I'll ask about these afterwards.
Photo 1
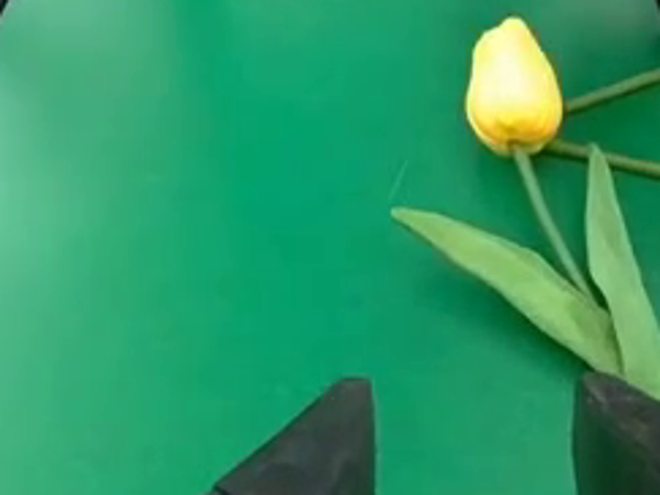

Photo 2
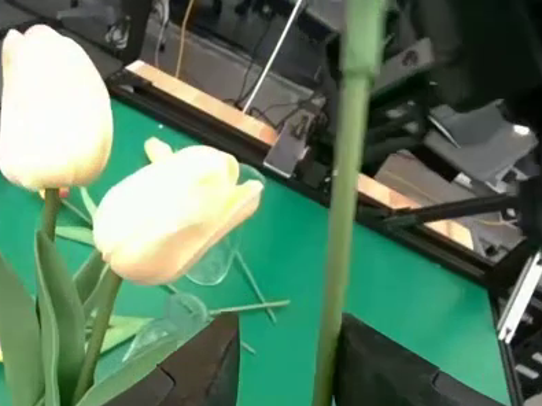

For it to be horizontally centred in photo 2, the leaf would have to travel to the right.
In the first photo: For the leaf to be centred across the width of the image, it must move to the left.
